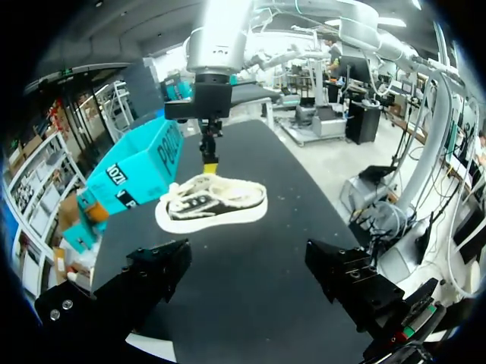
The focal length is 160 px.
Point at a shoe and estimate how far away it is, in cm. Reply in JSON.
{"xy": [209, 200], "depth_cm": 28.1}
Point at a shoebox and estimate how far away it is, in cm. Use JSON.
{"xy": [135, 172], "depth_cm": 35.7}
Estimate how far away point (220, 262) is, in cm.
27.4
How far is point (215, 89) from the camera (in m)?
0.22
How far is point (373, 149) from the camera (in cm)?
167.0
